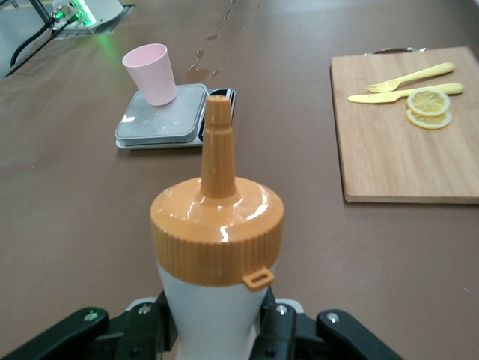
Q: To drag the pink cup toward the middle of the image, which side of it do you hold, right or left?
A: Right
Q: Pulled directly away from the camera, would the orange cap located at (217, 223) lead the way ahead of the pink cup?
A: No
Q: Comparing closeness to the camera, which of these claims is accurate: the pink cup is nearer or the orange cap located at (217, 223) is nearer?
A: The orange cap is nearer
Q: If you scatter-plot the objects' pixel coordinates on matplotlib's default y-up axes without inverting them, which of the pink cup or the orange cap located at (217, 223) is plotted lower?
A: The pink cup
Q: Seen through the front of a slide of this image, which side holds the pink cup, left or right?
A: Left
